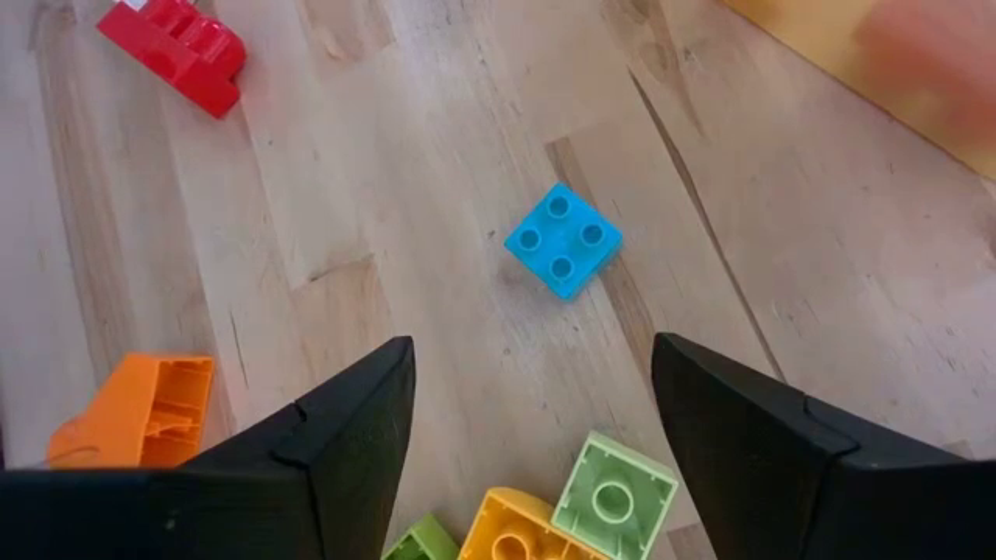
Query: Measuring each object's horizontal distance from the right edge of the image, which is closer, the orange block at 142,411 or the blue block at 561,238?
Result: the blue block
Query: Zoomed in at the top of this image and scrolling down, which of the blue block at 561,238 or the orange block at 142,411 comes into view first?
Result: the blue block
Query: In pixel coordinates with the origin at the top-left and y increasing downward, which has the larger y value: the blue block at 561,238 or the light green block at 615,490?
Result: the light green block
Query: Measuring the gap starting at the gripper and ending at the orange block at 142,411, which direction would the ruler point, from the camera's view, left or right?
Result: left
